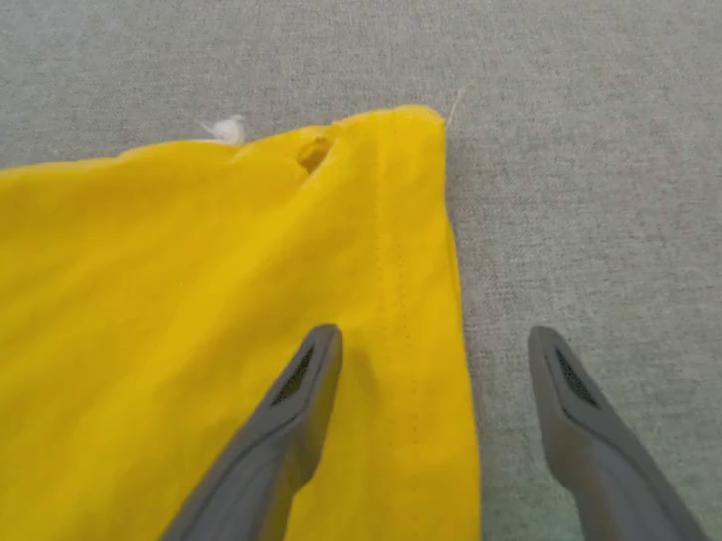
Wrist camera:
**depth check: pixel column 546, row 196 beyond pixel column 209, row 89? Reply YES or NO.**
NO

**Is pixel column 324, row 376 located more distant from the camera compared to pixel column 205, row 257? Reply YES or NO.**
NO

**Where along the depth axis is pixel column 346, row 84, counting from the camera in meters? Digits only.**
0.160

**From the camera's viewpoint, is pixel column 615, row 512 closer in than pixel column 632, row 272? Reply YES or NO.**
YES

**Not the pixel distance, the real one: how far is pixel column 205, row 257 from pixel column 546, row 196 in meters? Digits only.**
0.091

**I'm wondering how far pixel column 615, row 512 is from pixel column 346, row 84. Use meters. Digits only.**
0.141

